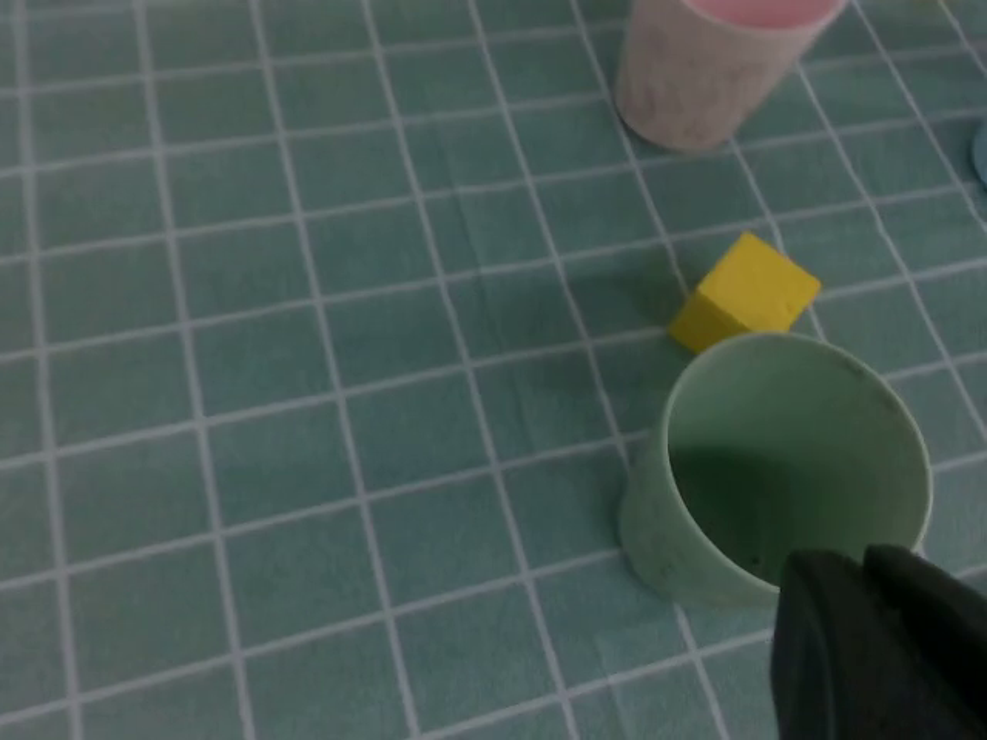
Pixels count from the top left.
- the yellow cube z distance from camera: 358 mm
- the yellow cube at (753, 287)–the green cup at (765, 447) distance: 64 mm
